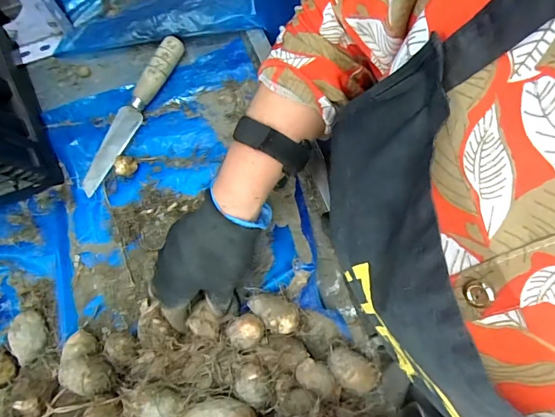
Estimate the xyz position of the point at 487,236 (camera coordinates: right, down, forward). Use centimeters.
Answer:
(8.9, 1.2, 17.3)

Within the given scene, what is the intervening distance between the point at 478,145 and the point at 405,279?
0.063m

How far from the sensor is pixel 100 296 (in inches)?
17.42

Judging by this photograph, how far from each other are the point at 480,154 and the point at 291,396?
10.80 inches

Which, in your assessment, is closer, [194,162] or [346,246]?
[346,246]

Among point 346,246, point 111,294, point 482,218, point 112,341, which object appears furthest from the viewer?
point 111,294

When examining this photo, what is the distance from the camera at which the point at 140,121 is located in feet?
1.582

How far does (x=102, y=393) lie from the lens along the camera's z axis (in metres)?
0.371

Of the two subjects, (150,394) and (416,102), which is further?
(150,394)

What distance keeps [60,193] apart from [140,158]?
0.323ft

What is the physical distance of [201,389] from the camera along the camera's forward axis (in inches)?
14.87

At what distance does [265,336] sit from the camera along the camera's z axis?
1.304 ft

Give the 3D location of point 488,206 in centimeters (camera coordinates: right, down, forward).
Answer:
(8.8, -0.1, 17.1)

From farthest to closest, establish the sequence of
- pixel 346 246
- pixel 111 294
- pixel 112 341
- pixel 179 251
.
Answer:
pixel 111 294, pixel 112 341, pixel 179 251, pixel 346 246

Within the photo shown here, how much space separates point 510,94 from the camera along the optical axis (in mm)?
156

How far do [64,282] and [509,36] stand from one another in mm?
457

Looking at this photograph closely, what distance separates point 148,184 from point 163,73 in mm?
134

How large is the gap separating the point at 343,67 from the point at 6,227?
16.03 inches

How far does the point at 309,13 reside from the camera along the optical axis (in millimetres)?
315

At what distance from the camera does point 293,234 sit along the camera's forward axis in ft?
1.434

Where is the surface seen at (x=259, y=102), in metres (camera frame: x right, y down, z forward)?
(-0.015, -0.089, 0.344)

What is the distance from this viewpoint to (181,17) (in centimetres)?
47.5

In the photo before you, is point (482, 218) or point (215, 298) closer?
point (482, 218)
